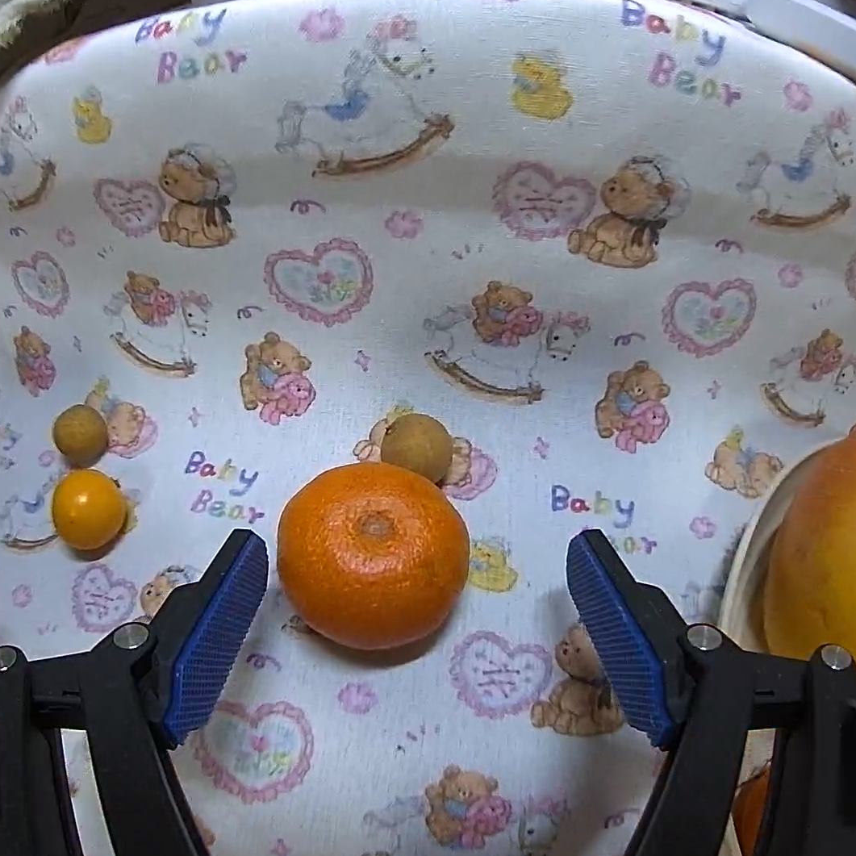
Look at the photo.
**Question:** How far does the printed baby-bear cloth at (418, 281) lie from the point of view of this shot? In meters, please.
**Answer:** Estimated at 0.153 m.

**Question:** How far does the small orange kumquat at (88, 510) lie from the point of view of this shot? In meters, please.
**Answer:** Estimated at 0.136 m.

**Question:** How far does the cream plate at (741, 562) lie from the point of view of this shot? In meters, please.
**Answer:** Estimated at 0.114 m.

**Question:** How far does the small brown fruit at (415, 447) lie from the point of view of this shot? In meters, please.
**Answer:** Estimated at 0.155 m.

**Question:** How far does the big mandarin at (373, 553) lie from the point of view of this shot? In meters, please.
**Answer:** Estimated at 0.112 m.

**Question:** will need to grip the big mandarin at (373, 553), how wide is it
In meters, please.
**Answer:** My estimate is 0.048 m.

